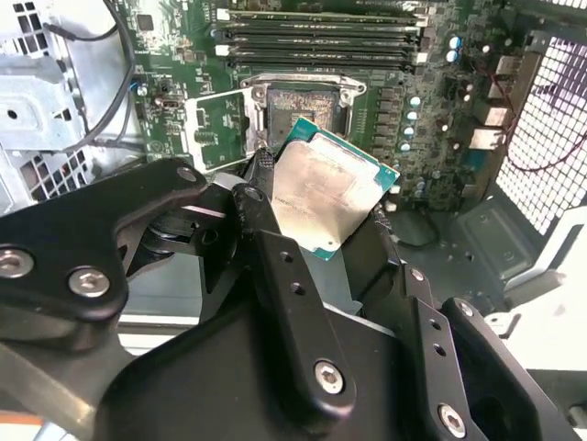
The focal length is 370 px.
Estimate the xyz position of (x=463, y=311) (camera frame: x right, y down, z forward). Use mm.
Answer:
(51, 28, 107)

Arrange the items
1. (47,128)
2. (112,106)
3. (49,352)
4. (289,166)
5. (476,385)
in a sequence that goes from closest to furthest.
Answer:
(49,352) → (476,385) → (289,166) → (47,128) → (112,106)

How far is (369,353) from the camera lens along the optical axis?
0.08 metres

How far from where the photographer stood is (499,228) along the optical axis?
276 millimetres

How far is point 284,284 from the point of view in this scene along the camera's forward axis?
0.08 metres

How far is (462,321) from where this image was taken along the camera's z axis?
0.10 m

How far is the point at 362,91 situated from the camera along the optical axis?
11.72 inches

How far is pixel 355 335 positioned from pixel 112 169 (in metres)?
0.35

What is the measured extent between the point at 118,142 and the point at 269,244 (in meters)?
0.31

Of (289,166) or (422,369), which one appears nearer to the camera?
(422,369)

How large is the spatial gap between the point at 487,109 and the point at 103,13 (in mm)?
309

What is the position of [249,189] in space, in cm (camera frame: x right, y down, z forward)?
(-1.3, -0.9, 11.4)

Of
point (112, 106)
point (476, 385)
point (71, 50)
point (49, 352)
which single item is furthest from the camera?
point (71, 50)

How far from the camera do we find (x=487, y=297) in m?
0.26

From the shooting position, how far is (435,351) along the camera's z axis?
0.08 meters

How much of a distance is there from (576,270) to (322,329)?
0.24 m

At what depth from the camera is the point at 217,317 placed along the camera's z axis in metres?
0.07

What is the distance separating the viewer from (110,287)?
6.1 centimetres

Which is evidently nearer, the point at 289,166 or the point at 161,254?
the point at 161,254

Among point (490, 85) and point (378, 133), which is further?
point (378, 133)

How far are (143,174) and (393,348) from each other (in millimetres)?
75

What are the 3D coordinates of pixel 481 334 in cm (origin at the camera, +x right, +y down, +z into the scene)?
(5.3, 3.2, 10.0)

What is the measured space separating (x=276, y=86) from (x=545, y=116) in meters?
0.19
